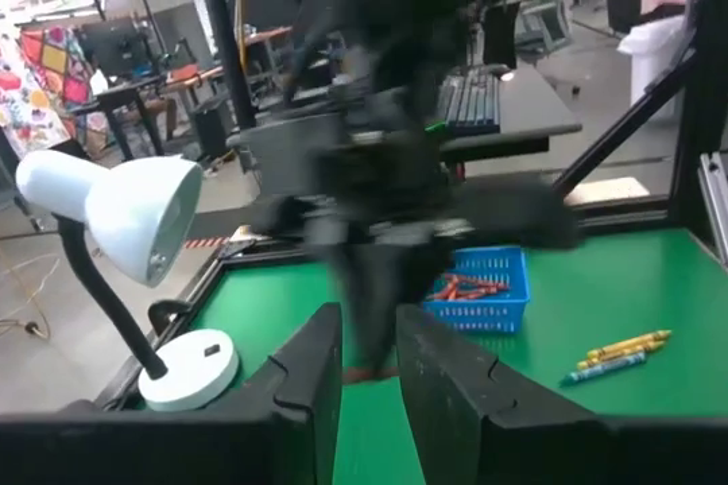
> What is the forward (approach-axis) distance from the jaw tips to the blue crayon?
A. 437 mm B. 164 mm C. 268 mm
C
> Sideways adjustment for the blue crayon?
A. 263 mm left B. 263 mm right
B
